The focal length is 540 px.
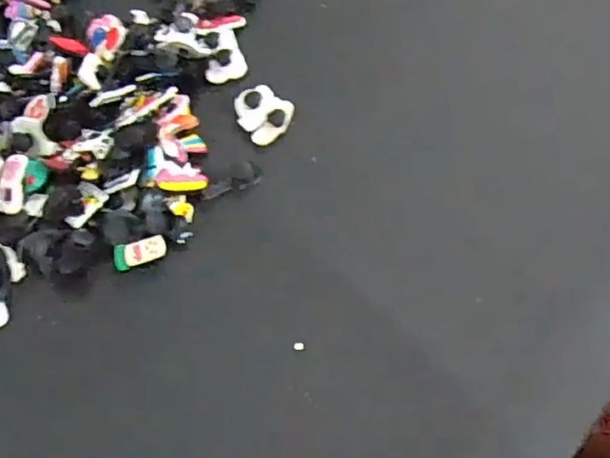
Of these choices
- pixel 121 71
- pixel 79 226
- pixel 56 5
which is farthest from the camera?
pixel 56 5

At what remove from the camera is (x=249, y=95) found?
32.8 cm

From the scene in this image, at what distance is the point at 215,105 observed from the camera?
0.336m

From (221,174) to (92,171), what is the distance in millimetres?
71

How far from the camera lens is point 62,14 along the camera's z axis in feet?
1.244

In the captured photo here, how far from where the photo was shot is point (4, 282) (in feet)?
0.979

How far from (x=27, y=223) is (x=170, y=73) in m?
0.120

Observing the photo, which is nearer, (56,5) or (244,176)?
(244,176)

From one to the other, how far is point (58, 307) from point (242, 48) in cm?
19.2

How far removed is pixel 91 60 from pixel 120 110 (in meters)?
0.048

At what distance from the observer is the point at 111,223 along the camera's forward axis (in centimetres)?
30.6

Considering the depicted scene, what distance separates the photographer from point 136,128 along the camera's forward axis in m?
0.317

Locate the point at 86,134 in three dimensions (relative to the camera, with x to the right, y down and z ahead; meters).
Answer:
(-0.126, -0.054, 0.317)

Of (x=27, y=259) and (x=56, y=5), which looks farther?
(x=56, y=5)

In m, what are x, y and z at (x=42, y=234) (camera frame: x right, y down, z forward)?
(-0.145, 0.003, 0.305)

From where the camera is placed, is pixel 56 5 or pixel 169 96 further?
pixel 56 5

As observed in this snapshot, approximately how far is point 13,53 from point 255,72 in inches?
6.30

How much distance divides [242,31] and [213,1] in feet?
0.101

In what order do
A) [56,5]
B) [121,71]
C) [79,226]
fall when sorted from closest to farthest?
[79,226]
[121,71]
[56,5]

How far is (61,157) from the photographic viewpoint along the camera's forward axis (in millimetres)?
313

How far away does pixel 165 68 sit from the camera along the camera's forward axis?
0.335m

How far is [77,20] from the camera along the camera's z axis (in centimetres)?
38.0

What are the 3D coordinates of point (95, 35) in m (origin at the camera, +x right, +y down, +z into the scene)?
(-0.135, -0.125, 0.356)
